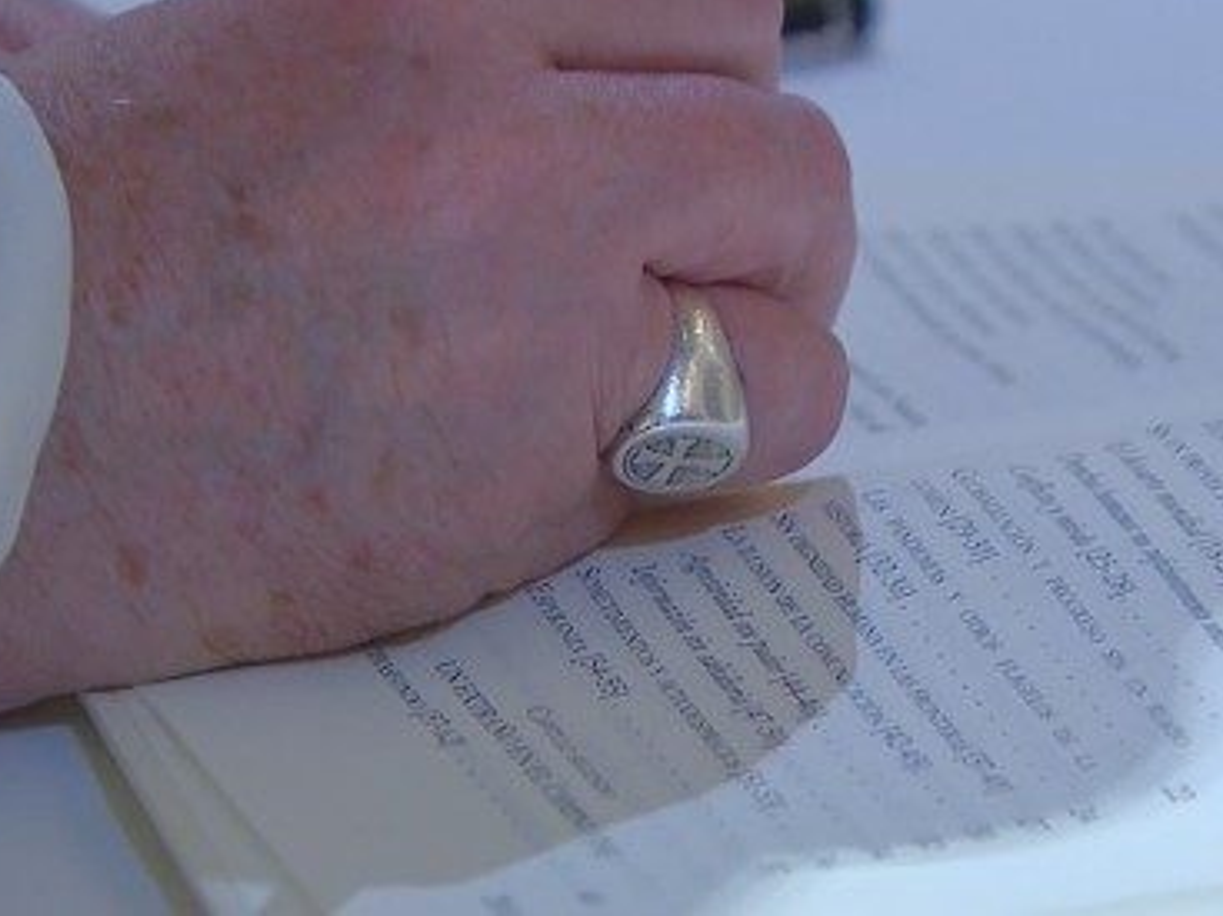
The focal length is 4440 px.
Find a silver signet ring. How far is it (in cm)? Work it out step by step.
Location: (688, 411)
Endpoints: (664, 494), (714, 308)
Size in the image = √((714 − 664)² + (494 − 308)²) = 193 px
Actual size ≈ 2.4 cm
Distance = focal length × actual size ÷ size in the image = 4440 × 2.4 ÷ 193 = 55.2 cm
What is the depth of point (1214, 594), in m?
0.55
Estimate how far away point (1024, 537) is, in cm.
56.2
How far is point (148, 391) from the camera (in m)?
0.53
